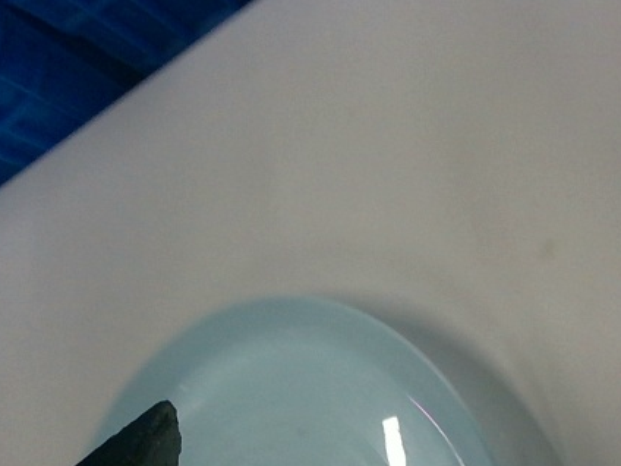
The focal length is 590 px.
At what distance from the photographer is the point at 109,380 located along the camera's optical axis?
0.898 ft

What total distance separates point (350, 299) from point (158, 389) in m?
0.094

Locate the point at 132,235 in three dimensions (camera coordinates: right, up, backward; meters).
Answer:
(-0.089, -0.002, -0.308)

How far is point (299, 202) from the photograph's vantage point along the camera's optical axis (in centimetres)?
24.4

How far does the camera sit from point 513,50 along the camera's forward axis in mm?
211

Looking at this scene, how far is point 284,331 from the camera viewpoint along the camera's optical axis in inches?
8.55

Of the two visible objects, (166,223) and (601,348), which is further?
(166,223)

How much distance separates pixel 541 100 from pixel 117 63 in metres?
0.279

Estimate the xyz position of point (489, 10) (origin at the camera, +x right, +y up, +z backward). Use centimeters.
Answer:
(6.8, 8.4, -22.4)

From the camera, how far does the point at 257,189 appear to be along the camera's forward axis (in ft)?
0.864

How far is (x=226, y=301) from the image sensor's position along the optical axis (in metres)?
0.246

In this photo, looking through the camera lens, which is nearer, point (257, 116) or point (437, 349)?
point (437, 349)

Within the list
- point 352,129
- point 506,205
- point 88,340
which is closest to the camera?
point 506,205

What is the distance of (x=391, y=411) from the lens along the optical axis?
17.9cm

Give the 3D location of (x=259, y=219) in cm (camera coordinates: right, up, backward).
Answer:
(-2.1, 0.5, -25.5)

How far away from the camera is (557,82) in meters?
0.195

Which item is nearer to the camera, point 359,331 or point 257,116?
point 359,331

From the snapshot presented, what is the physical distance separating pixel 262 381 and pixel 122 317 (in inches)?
3.99

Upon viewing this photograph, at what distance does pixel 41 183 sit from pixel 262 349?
9.05 inches

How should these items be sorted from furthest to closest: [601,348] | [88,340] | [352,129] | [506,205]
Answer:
1. [88,340]
2. [352,129]
3. [506,205]
4. [601,348]

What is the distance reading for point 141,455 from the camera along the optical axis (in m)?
0.084

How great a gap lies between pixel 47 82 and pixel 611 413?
345mm

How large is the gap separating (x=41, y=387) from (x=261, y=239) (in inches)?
5.95
